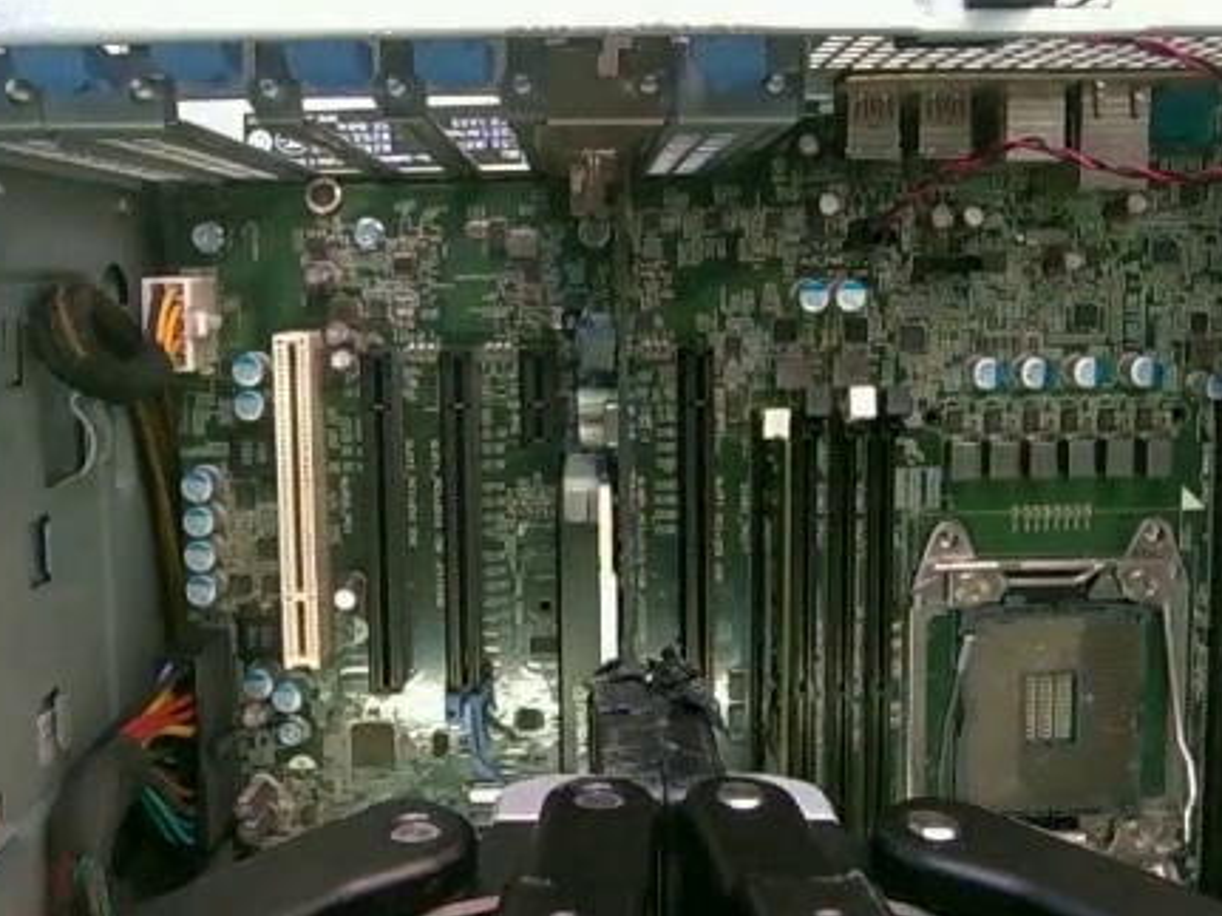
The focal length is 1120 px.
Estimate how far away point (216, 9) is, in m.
0.139
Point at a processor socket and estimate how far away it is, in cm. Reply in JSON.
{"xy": [1050, 696], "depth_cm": 29.9}
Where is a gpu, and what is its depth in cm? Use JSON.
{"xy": [591, 526], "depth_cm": 23.3}
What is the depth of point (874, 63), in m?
0.249
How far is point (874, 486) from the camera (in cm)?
29.4
